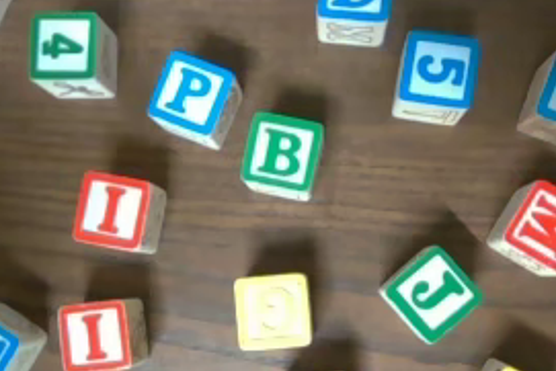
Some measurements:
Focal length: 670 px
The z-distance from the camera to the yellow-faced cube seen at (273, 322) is 27.9 centimetres.
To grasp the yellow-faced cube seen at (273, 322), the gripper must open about 3.0 centimetres.
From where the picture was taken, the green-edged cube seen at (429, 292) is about 27.3 centimetres away.
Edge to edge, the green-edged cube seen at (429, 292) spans 3.0 centimetres.
